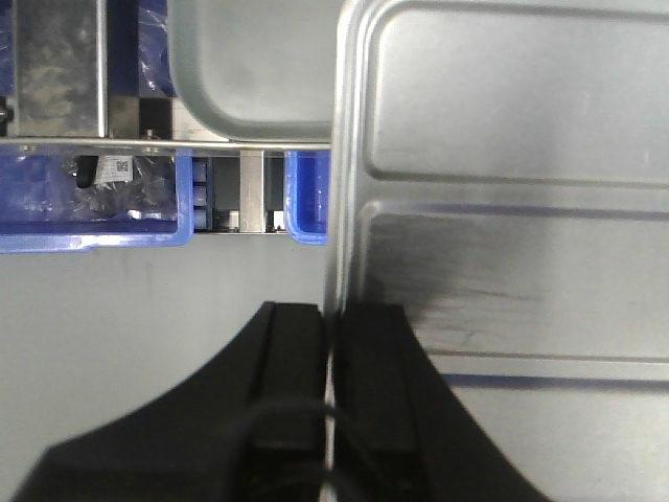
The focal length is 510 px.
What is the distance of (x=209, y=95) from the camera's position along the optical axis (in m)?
0.219

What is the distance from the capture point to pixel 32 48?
221 mm

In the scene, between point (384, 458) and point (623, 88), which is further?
point (623, 88)

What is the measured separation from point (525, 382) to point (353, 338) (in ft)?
0.186

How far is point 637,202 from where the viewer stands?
12.3 cm

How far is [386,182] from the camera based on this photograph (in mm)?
120

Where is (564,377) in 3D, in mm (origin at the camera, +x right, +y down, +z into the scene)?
(61, 37, 130)

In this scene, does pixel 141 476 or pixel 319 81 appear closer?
pixel 141 476

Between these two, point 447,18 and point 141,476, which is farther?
point 447,18

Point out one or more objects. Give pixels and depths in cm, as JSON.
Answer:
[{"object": "plain silver tray", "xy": [252, 74], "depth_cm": 22.5}]

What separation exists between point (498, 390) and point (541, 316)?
22 mm

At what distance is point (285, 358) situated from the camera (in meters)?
0.093

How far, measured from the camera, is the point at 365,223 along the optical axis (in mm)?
121

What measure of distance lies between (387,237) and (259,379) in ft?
0.167

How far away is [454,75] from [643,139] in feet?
0.154

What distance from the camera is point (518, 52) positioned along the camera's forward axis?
116mm

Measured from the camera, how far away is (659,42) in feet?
0.384

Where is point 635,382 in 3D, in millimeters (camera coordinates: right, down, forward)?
(79, 39, 131)
